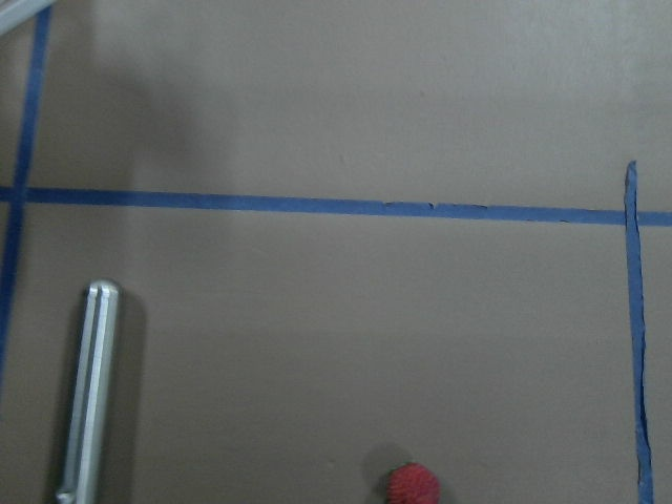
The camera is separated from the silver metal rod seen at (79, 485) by 27 centimeters.
